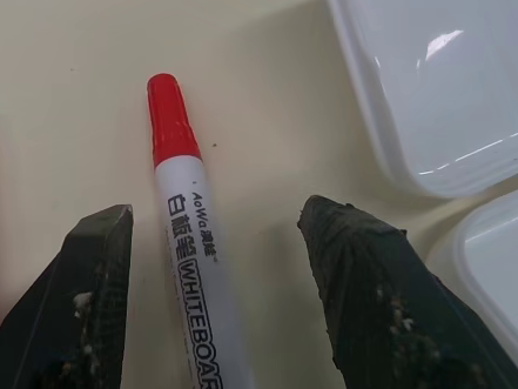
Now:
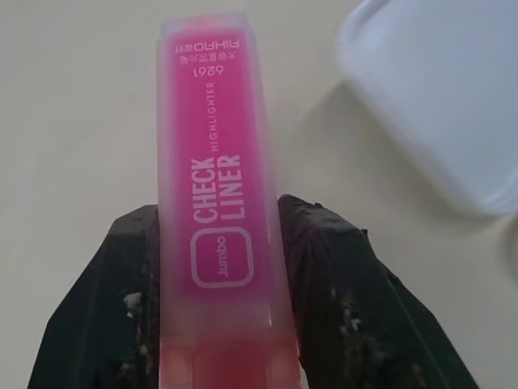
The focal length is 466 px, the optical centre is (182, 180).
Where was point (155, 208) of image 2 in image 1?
moved
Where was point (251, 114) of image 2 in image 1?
moved
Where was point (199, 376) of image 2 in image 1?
moved
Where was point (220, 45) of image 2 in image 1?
moved
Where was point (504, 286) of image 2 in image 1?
hidden
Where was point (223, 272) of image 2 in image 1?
moved
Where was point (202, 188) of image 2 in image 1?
moved
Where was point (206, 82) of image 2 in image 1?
moved
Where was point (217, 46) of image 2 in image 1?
moved
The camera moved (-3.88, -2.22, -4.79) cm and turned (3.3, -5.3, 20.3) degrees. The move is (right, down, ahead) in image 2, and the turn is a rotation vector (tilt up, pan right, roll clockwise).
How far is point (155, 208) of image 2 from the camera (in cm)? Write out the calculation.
Match in image 1: it moved, so can't triangulate
Estimated depth: about 9.5 cm
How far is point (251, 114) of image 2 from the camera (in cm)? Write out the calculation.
Match in image 1: it moved, so can't triangulate
Estimated depth: about 10.1 cm
